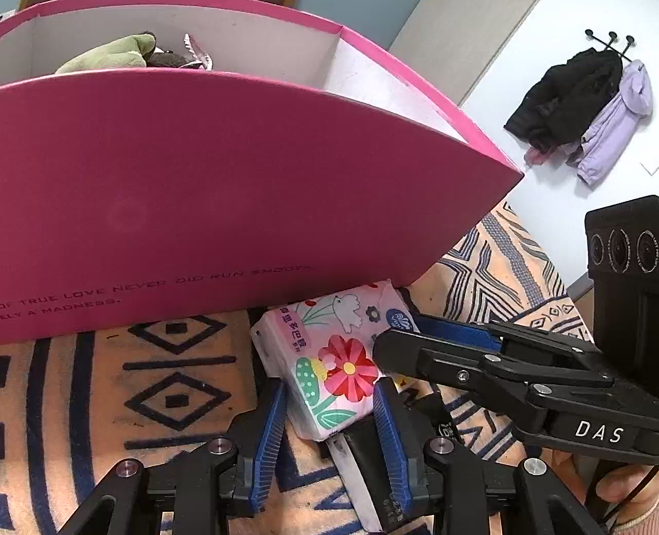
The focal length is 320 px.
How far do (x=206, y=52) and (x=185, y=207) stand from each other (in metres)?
0.232

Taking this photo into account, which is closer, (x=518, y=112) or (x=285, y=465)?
(x=285, y=465)

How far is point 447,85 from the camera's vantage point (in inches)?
63.50

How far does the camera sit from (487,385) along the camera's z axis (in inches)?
3.79

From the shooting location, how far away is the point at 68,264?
7.3 centimetres

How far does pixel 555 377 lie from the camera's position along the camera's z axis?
0.091m

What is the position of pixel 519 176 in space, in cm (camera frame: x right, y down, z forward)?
(9.6, -4.9, 13.7)

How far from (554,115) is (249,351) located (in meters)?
1.452

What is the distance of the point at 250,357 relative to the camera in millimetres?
132

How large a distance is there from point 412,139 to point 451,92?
6.416 ft

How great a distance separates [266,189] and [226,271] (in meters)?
0.040

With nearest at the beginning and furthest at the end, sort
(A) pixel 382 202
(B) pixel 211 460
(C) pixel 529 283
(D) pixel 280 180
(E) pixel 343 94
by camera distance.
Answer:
(B) pixel 211 460
(D) pixel 280 180
(A) pixel 382 202
(E) pixel 343 94
(C) pixel 529 283

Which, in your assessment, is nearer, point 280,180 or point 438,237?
point 280,180

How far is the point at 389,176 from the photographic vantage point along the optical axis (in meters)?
0.105

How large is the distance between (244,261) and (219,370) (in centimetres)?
4.8

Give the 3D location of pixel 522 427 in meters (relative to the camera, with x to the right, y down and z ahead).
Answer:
(0.064, 0.050, 0.080)

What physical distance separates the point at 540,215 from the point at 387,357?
5.023 ft

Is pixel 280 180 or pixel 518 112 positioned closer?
pixel 280 180

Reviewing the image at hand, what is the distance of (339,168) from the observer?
9.3 cm

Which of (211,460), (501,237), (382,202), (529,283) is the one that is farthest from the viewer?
(501,237)

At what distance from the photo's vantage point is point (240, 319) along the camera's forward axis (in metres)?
0.140

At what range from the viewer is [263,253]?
0.376 ft

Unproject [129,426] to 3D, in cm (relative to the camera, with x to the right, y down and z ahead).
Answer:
(-7.6, 5.7, 9.0)
